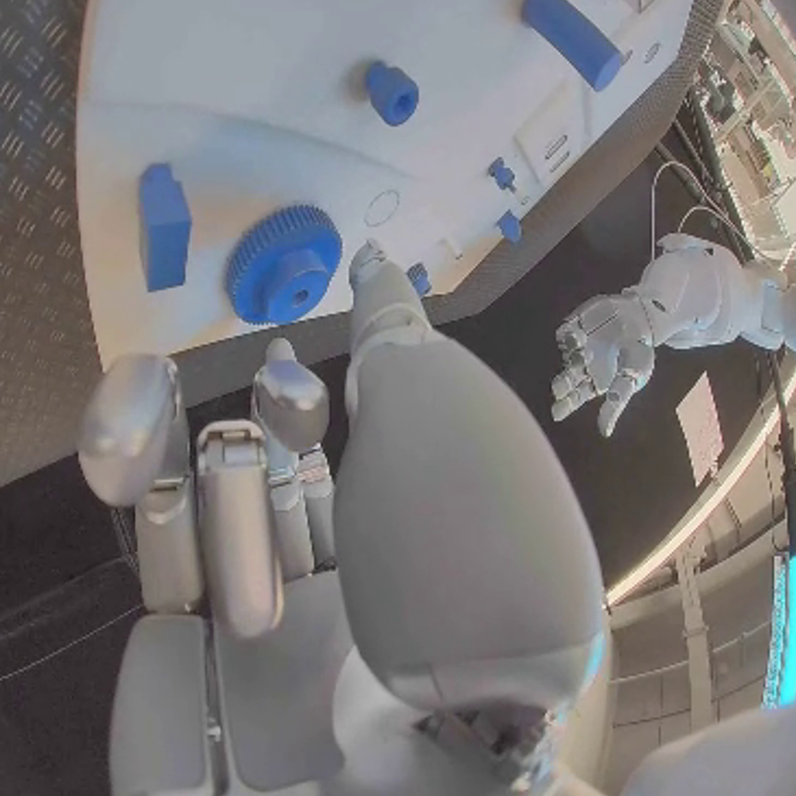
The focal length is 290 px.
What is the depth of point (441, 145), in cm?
12.8
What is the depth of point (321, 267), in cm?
13.2
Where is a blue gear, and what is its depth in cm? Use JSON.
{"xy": [282, 269], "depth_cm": 12.0}
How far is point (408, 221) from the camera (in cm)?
18.5
